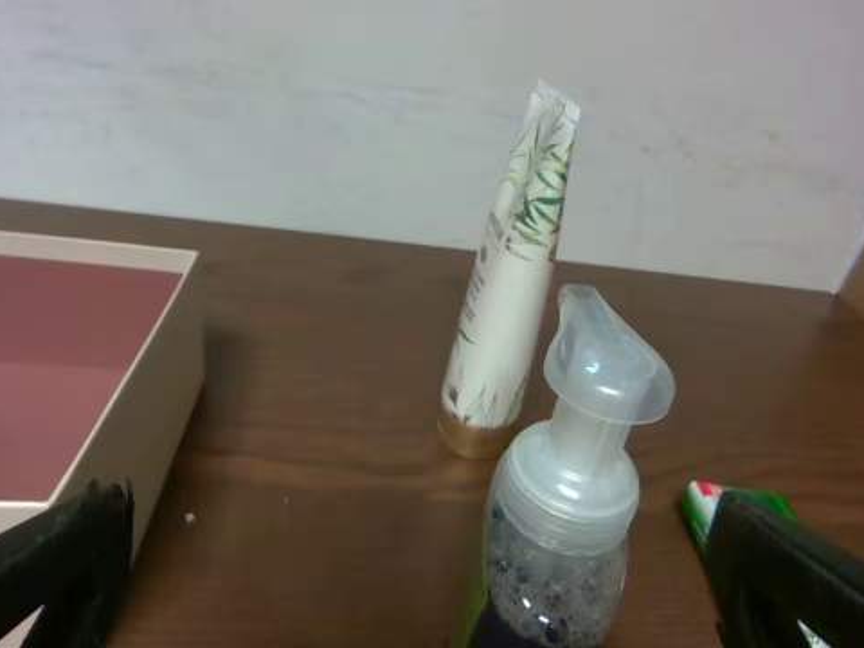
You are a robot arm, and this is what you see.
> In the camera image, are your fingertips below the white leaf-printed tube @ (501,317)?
Yes.
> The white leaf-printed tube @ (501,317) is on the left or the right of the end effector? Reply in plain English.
right
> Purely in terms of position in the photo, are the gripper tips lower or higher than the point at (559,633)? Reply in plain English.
In the photo, the gripper tips appear higher than the point at (559,633).
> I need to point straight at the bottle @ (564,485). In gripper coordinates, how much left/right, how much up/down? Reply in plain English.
Aligning the claw with the bottle @ (564,485) in the end effector's frame takes 4.1 centimetres to the right and 4.0 centimetres down.
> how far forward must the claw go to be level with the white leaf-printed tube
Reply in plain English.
Still 20.5 centimetres.
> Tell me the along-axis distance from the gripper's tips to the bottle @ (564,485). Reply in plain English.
It's 6.0 centimetres.
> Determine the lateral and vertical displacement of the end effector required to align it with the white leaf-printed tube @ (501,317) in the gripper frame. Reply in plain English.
Move the gripper 4.2 centimetres to the right and 5.3 centimetres down.
